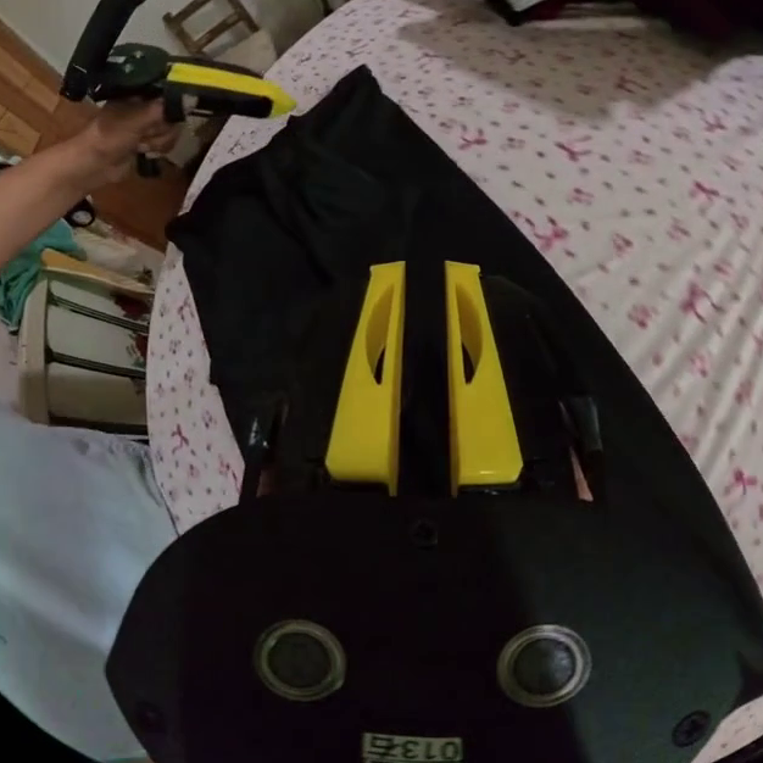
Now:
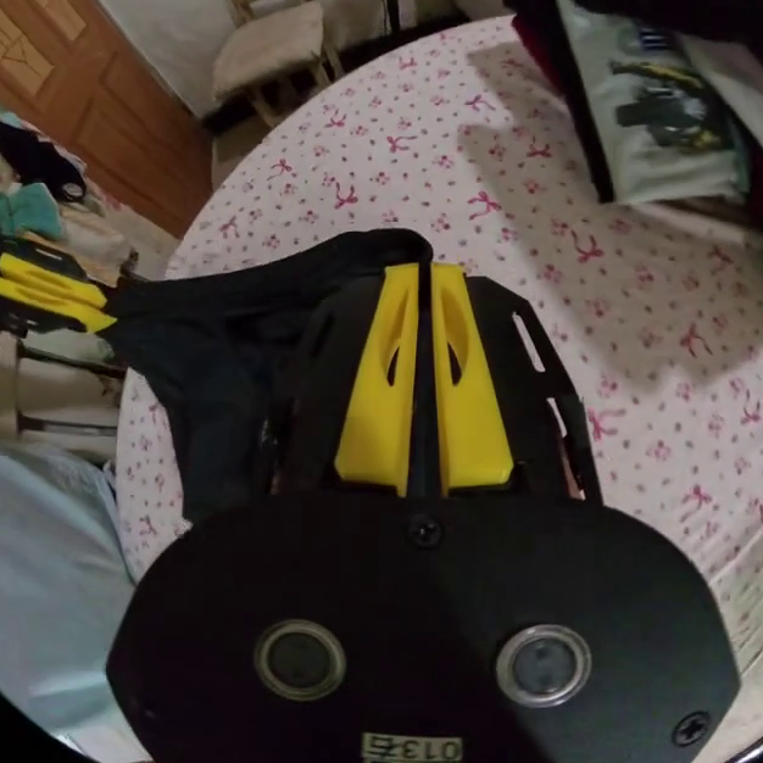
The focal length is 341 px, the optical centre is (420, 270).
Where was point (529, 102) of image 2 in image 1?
[445, 1]
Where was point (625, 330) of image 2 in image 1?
[564, 89]
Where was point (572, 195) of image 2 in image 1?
[492, 34]
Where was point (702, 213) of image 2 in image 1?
[597, 14]
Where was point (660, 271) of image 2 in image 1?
[577, 53]
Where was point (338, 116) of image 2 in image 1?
[304, 56]
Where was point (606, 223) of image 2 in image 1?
[523, 39]
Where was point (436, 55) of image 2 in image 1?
[369, 1]
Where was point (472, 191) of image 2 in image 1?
[416, 55]
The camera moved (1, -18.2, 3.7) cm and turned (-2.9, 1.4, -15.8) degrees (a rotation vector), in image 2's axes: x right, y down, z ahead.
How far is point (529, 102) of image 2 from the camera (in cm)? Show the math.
Match in image 1: (445, 1)
Lens distortion: too large to triangulate
Depth by eye ≈ 32.1 cm
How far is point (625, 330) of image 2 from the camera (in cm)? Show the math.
Match in image 1: (564, 89)
Lens distortion: too large to triangulate
Depth by eye ≈ 22.8 cm
